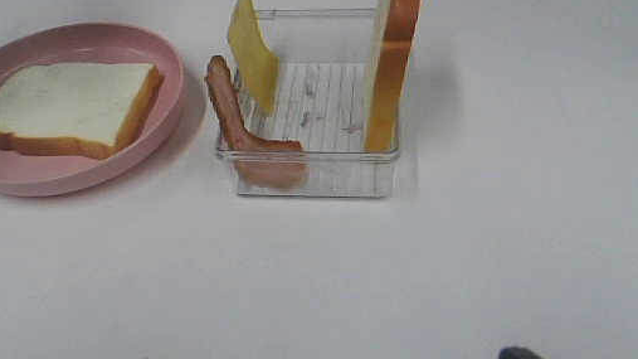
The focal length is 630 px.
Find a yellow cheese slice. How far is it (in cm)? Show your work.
Location: (257, 62)
Endpoints: (235, 5), (273, 105)
Apparent size = √((273 - 235)² + (105 - 5)²) = 107 px
Actual size ≈ 8.9 cm
Depth = focal length × actual size / apparent size = 630 × 8.9 / 107 = 52.4 cm
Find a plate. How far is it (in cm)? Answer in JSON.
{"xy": [13, 173], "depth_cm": 50.2}
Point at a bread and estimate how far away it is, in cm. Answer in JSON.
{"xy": [61, 107], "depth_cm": 52.1}
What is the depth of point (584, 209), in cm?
45.5
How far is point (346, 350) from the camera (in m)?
0.39
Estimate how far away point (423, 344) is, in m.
0.39
